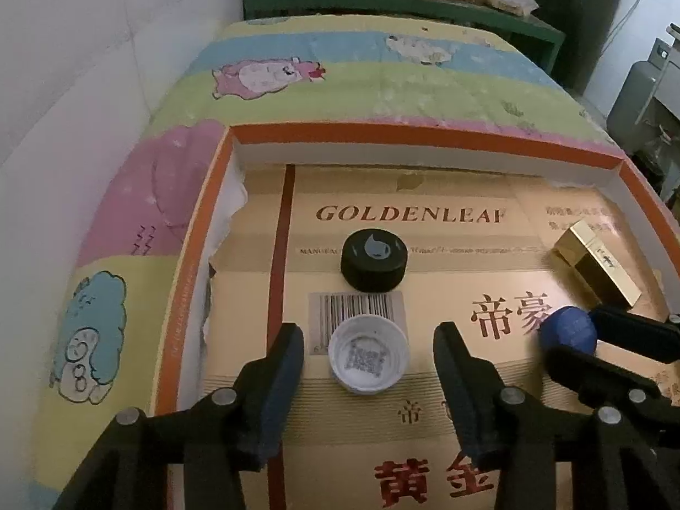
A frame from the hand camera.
| est. distance the black cap at (373, 254) to the white bottle cap at (367, 349) | 4.1 centimeters |
| width (the black cap at (373, 254)) | 2.8 centimeters |
